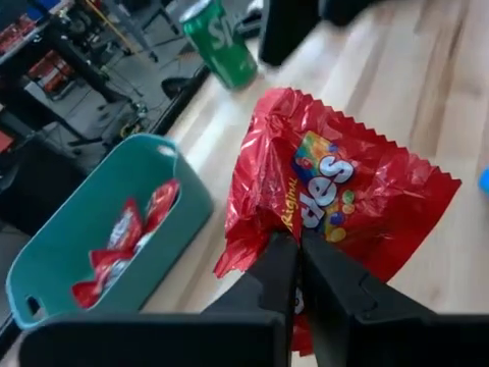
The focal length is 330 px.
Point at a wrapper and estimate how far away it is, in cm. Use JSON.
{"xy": [327, 178], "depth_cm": 10.9}
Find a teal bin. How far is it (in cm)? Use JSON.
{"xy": [146, 161], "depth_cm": 41.0}
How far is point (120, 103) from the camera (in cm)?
339.7
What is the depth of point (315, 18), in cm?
16.7
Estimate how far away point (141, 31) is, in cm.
382.0
